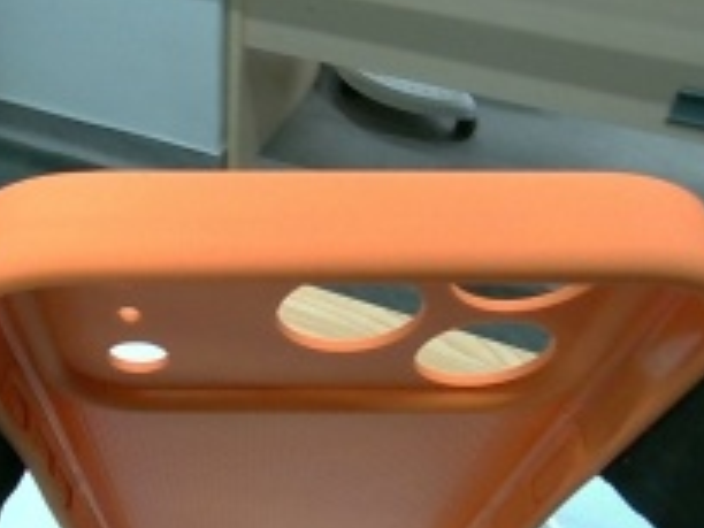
Query: Quick one: depth of pixel (546,381) in m?
Result: 0.09 m
Query: If I'm looking through this camera, how far away is pixel (222,129) in m?
Result: 1.59 m
Query: Which object lies further away from the lens, pixel (163,139) or pixel (612,25)?
Result: pixel (163,139)
Query: Looking at this photo, is pixel (426,74) or pixel (546,139) farther from where the picture was taken?
Result: pixel (546,139)
Query: Depth to pixel (150,167), please. Use m.
Result: 1.63 m
